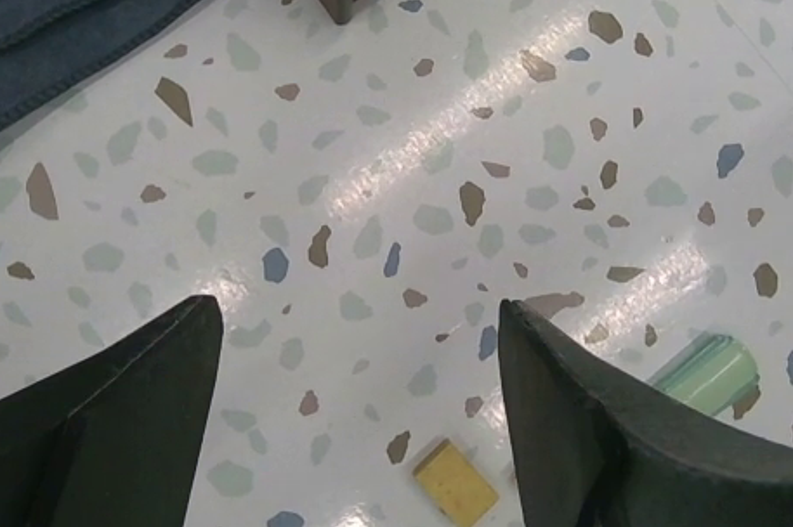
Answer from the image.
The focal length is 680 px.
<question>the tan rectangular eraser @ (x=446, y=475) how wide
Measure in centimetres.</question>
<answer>2.1 cm</answer>
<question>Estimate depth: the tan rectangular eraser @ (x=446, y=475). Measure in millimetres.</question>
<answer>291 mm</answer>
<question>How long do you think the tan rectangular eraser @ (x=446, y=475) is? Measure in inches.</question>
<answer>1.3 in</answer>
